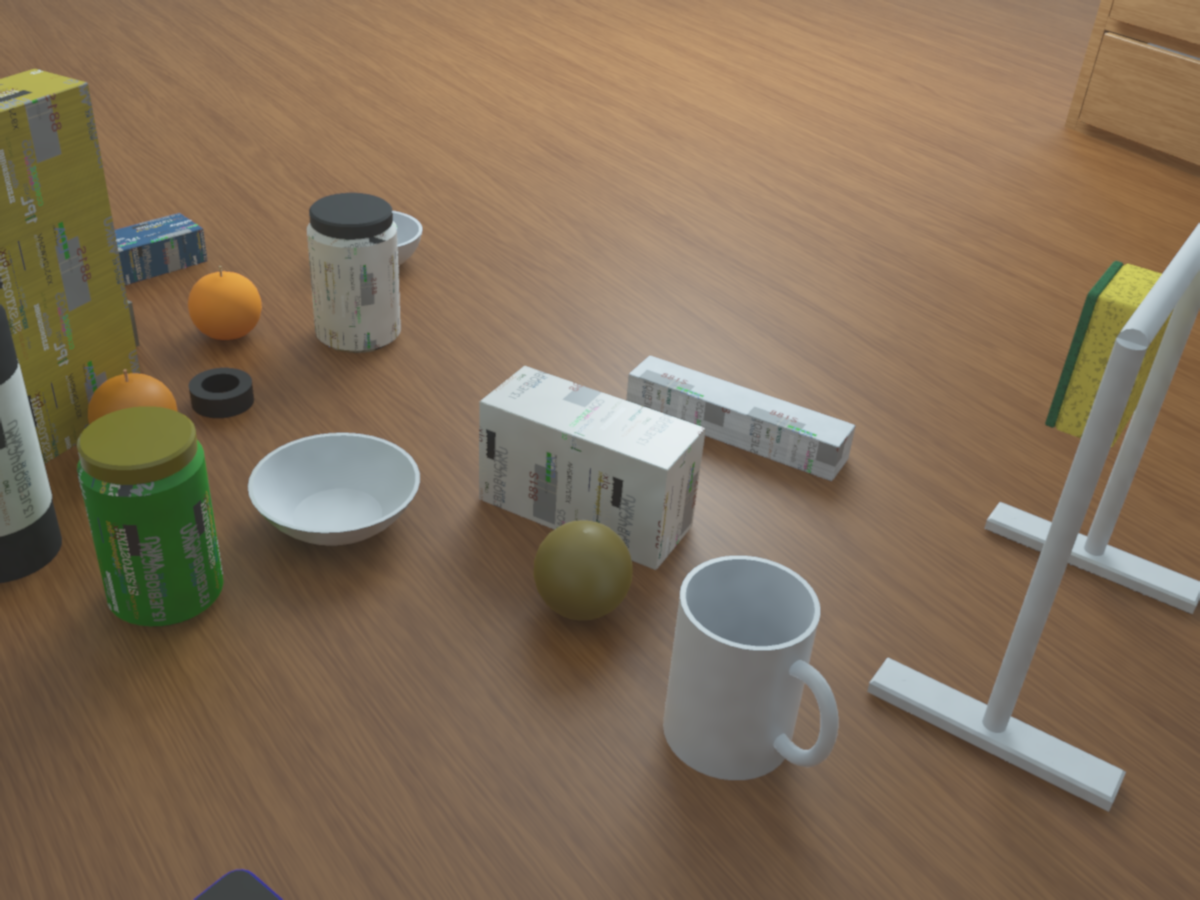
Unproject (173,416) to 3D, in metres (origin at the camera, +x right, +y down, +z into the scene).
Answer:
(-0.277, -0.022, 0.778)

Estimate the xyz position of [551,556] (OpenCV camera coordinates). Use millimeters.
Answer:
(-33, 72, 806)

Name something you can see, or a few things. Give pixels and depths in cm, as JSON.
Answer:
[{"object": "mug", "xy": [739, 684], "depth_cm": 68.5}]

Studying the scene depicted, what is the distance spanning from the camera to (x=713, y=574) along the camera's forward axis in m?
0.735

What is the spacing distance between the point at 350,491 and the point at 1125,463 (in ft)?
1.910

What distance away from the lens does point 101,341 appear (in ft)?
3.160

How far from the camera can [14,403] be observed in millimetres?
784

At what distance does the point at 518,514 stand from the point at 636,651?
0.555 ft

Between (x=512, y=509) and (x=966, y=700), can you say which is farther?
(x=512, y=509)

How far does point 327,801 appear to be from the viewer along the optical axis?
699 millimetres

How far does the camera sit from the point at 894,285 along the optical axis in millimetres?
1310

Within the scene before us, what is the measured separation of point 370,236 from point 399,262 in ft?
0.621

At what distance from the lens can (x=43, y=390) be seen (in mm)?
924

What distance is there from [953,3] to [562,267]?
4.838 ft

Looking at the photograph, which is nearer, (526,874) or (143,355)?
(526,874)

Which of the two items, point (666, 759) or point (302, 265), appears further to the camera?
point (302, 265)

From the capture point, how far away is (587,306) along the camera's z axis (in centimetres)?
122.5

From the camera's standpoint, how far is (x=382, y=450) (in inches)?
37.01
